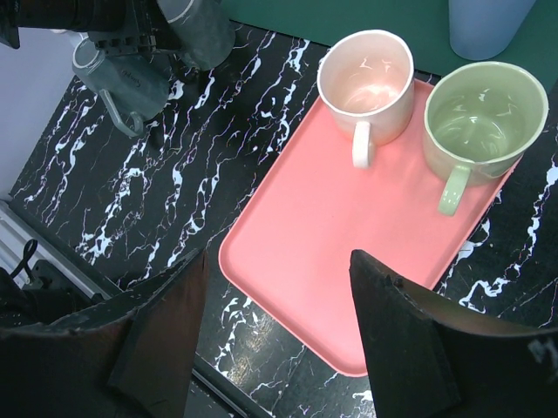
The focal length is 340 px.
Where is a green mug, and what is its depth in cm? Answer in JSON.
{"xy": [475, 114], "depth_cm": 33.2}
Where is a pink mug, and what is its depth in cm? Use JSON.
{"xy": [367, 82], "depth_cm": 38.6}
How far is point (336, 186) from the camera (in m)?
0.389
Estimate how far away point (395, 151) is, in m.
0.374
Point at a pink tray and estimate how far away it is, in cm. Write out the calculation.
Location: (323, 260)
Endpoints: (279, 156), (445, 269)
Size in pixels = sqrt((445 - 279)^2 + (269 - 156)^2) = 201 px
Actual size ≈ 22.0 cm
Depth = focal length * actual size / size in pixels = 340 * 22.0 / 201 = 37.2 cm
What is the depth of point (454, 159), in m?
0.270
